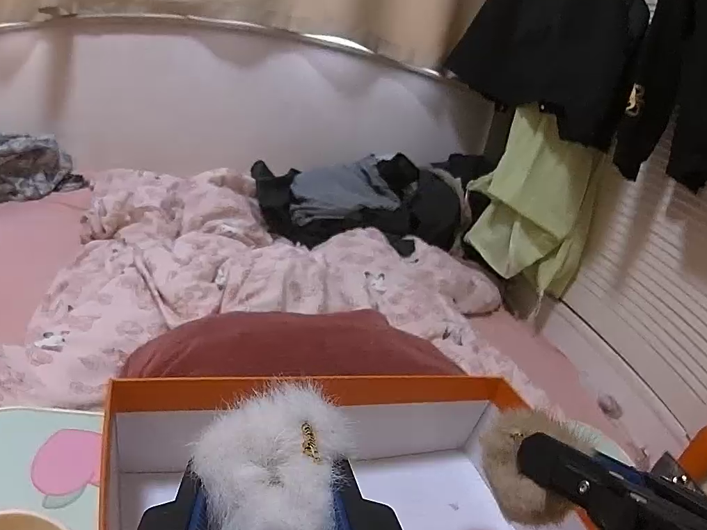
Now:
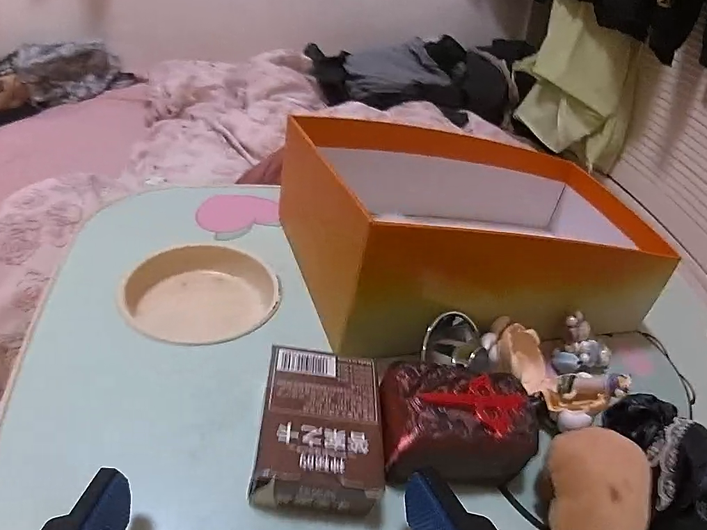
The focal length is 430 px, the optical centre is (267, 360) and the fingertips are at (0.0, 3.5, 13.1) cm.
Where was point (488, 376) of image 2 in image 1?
out of view
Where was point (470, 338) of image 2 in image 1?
out of view
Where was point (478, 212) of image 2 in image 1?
[369, 448]
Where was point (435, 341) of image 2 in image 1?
out of view
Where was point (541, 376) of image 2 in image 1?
out of view
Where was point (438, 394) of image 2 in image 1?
out of view
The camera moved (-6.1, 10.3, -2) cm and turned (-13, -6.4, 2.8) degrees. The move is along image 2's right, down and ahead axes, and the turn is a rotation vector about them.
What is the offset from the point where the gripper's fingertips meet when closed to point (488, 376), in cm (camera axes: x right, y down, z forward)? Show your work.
Same point in image 1: out of view, so can't triangulate
Estimated depth ≈ 14.3 cm
Right of the camera ≈ 8.1 cm
Down from the camera ≈ 0.6 cm
From the fingertips = (right, down, depth) - fingertips = (8.1, 0.6, 14.3) - (0.0, 3.5, 13.1) = (8.1, -2.9, 1.2) cm
Between the fingers? no
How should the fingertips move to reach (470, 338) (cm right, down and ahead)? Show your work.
Same point in image 1: out of view, so can't triangulate
Estimated depth ≈ 16.4 cm
Right of the camera ≈ 8.4 cm
Down from the camera ≈ -0.9 cm
From the fingertips = (right, down, depth) - fingertips = (8.4, -0.9, 16.4) - (0.0, 3.5, 13.1) = (8.4, -4.4, 3.3) cm
Between the fingers? no
